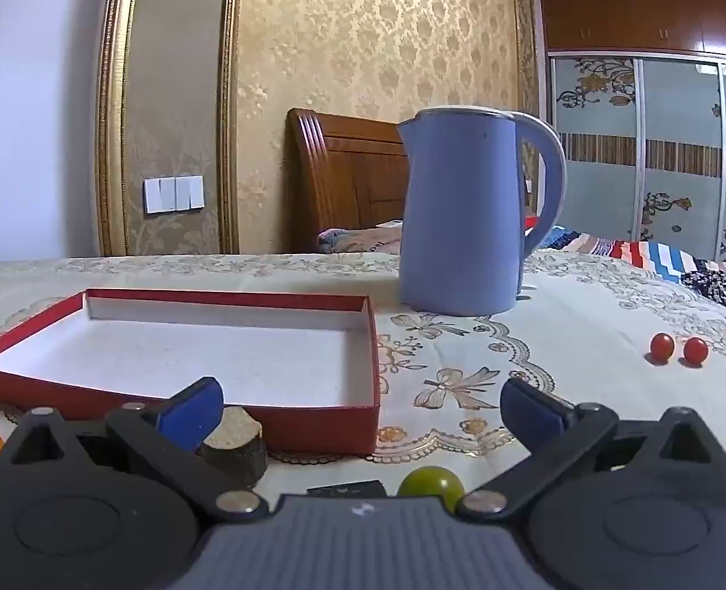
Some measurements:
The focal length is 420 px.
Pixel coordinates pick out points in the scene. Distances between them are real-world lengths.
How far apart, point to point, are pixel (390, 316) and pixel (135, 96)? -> 89.9 cm
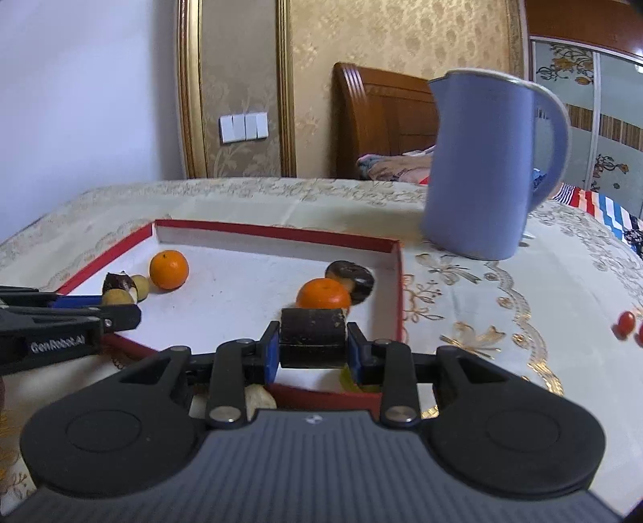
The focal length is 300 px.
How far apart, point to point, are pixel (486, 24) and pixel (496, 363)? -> 253.0 cm
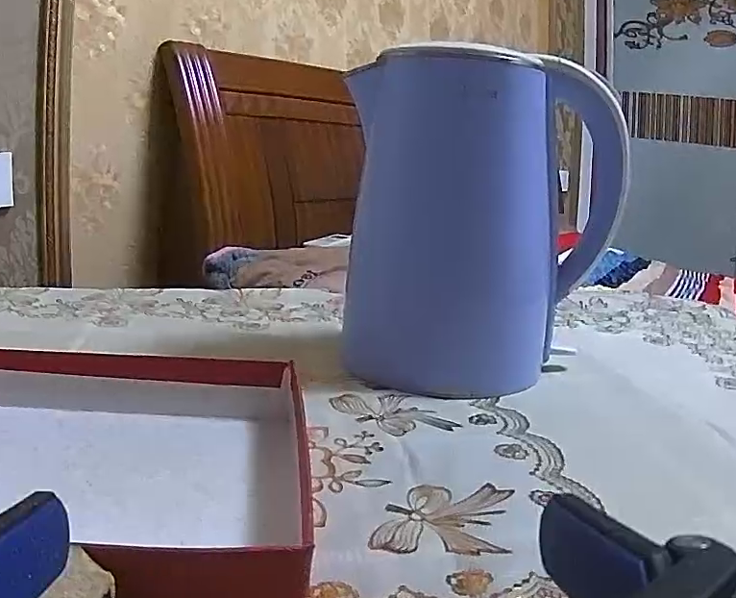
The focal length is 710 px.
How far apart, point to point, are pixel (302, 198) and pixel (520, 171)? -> 108.7 cm
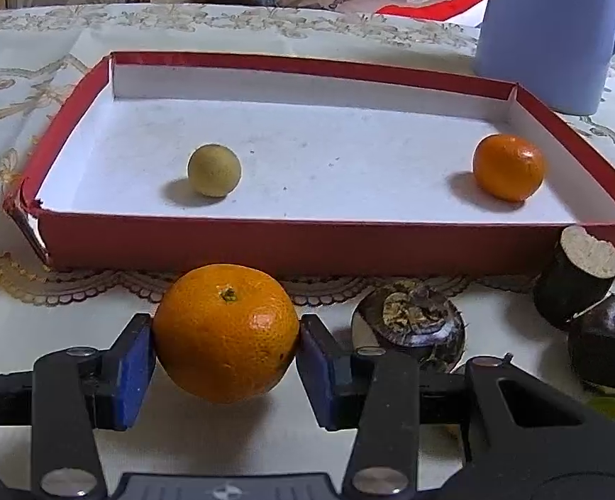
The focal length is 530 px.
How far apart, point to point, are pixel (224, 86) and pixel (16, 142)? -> 14.6 cm
